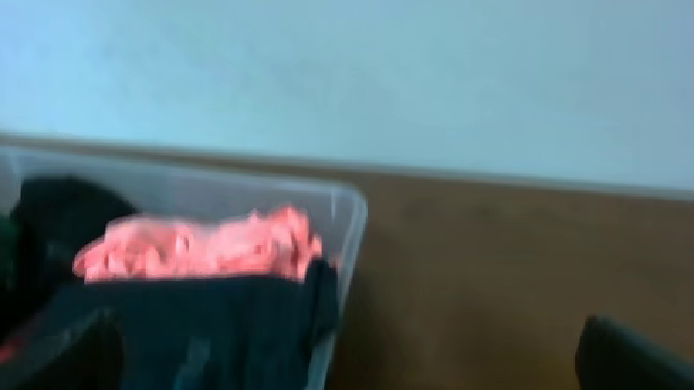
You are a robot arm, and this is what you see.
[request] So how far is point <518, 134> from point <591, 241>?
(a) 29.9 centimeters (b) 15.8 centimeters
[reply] b
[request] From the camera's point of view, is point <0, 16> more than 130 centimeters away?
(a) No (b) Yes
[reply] a
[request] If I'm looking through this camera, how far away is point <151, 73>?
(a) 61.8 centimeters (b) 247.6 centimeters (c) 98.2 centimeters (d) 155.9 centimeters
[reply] a
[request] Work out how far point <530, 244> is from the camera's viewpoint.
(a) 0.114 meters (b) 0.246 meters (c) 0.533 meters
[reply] c
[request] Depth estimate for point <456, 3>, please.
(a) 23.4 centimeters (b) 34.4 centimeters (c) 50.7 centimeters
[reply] c
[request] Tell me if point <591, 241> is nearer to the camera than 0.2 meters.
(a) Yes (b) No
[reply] b
